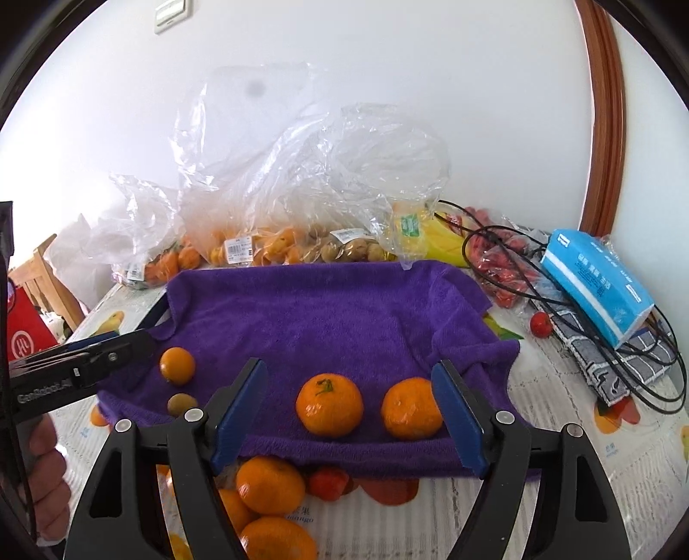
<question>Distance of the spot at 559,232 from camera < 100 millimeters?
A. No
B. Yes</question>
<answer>A</answer>
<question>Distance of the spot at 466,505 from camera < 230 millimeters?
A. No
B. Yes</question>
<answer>B</answer>
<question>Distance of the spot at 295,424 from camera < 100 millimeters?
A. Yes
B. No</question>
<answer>B</answer>
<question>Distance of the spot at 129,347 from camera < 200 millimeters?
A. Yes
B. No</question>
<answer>A</answer>
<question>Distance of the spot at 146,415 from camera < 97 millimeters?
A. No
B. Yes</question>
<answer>A</answer>
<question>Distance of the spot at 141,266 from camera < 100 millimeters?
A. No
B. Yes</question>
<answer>A</answer>
